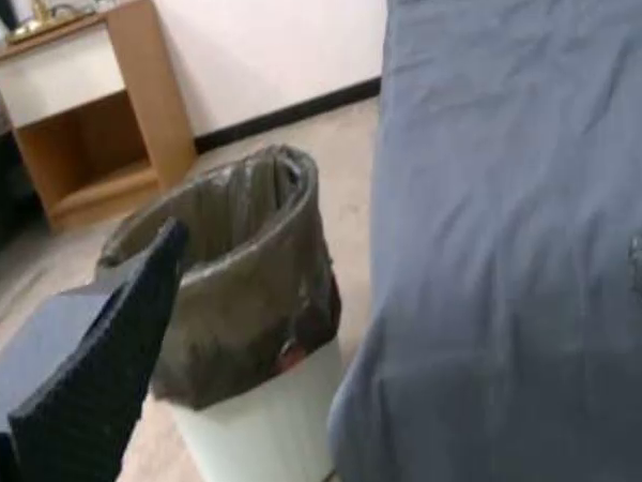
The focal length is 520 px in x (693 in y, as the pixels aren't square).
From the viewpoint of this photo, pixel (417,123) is 48.5 cm away.
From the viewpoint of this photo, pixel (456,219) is 33.9 cm away.
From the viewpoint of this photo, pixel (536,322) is 29.1 cm away.
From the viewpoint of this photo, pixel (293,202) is 54.7 cm away.
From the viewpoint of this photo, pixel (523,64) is 51.8 cm away.
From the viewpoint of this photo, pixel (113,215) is 164.4 cm away.
